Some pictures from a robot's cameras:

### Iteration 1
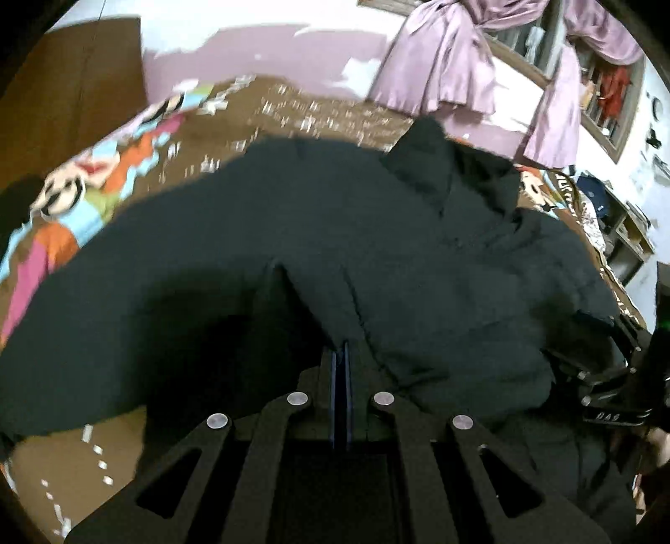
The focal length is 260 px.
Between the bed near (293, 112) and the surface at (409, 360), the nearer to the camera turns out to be the surface at (409, 360).
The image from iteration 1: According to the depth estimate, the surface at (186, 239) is 6 inches from the camera.

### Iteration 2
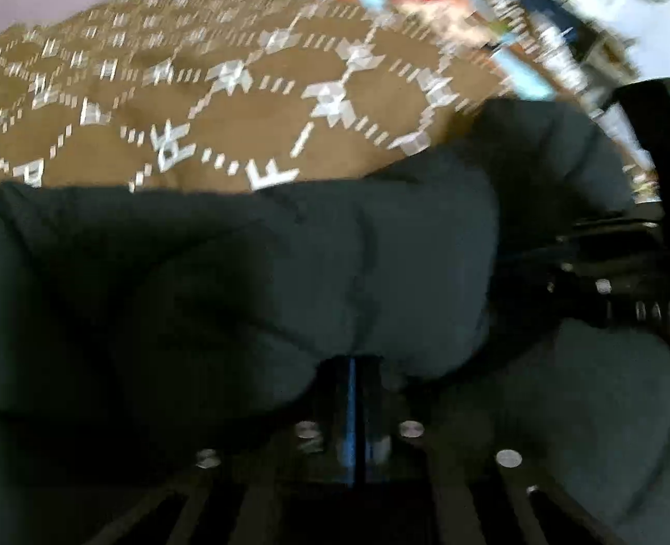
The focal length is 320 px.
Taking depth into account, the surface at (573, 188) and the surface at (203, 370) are 10 inches apart.
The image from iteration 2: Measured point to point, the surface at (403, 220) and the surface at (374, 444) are 3 inches apart.
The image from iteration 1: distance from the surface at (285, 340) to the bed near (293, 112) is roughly 23 inches
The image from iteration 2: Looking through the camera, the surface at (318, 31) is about 9 inches away.
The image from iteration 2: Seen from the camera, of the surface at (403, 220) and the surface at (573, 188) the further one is the surface at (573, 188).
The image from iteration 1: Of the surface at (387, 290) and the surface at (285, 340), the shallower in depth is the surface at (285, 340).
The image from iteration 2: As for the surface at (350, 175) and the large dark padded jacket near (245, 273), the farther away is the surface at (350, 175).
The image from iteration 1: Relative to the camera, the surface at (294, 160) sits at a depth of 9 inches.
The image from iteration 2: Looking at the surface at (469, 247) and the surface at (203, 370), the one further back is the surface at (469, 247).
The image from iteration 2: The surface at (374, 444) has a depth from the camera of 3 inches.
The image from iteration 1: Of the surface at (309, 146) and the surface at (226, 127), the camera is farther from the surface at (226, 127).
